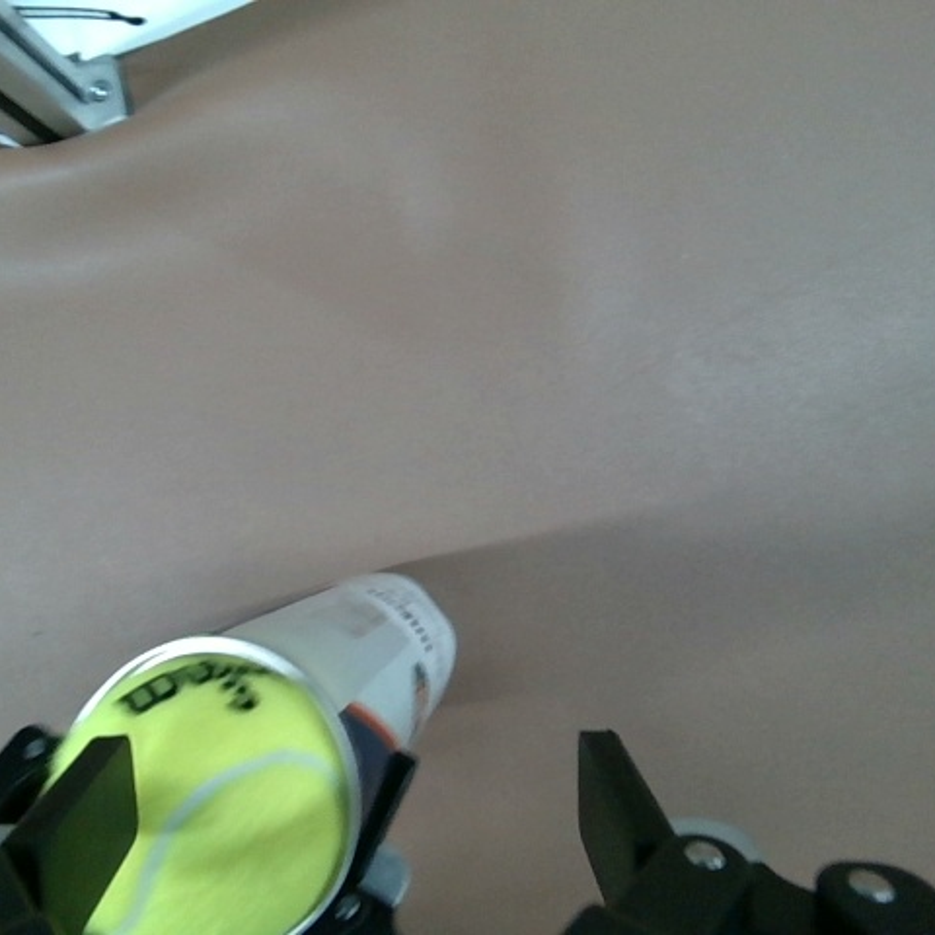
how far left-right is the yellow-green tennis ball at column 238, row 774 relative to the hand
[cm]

left by 2.4 centimeters

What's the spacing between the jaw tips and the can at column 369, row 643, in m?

0.068 meters

